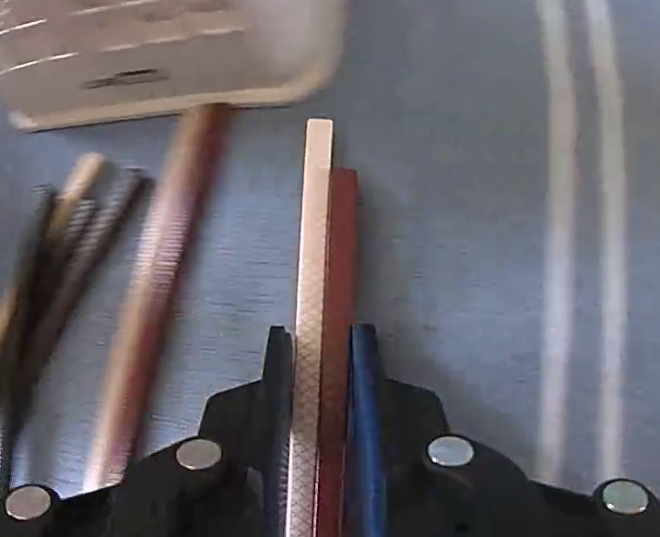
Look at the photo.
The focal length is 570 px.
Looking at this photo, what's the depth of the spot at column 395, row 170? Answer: 140 millimetres
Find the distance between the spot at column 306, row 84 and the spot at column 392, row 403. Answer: 95 millimetres
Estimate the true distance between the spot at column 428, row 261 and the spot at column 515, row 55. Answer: 62 millimetres
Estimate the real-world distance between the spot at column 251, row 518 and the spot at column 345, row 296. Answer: 62 millimetres
